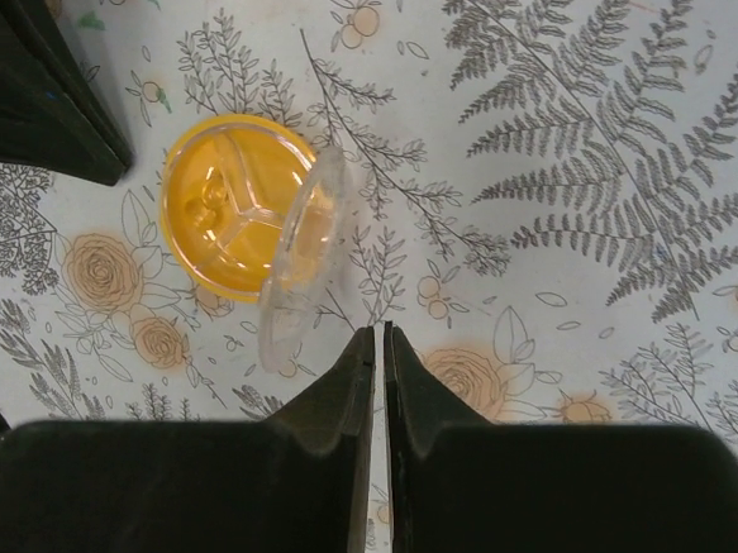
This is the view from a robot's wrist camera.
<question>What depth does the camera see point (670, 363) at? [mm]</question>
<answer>195 mm</answer>
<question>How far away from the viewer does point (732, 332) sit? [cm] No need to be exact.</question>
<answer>19 cm</answer>
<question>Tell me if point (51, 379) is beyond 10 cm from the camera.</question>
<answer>yes</answer>
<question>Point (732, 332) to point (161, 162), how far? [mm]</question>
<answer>242 mm</answer>
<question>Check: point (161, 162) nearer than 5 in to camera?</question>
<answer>no</answer>
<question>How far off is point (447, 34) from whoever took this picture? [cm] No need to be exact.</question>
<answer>18 cm</answer>
